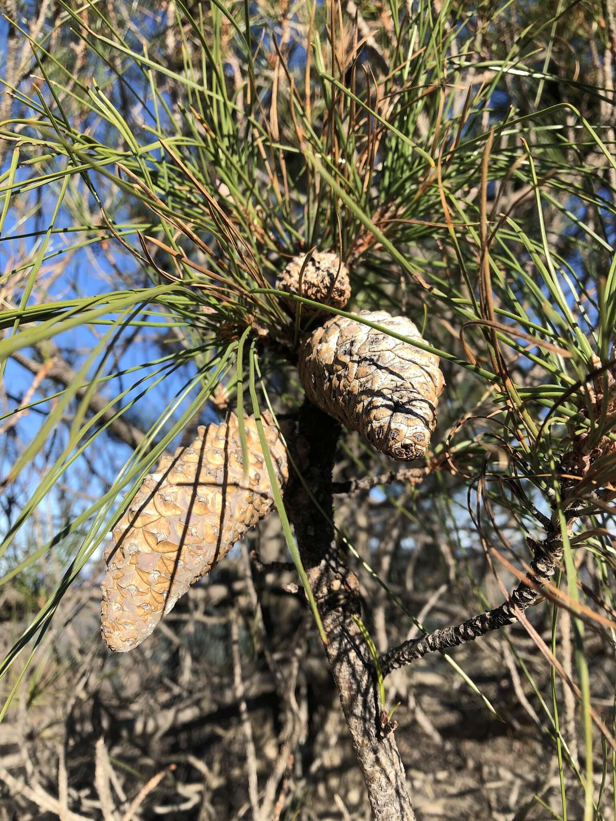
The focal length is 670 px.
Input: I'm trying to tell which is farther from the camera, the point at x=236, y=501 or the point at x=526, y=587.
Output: The point at x=236, y=501.
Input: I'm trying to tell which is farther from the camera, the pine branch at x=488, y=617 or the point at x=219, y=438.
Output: The point at x=219, y=438.
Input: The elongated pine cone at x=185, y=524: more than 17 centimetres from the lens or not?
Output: Yes.
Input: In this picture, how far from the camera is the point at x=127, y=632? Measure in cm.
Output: About 26.6 centimetres.
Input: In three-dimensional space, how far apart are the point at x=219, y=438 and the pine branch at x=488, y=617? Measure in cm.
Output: About 13.7 centimetres.
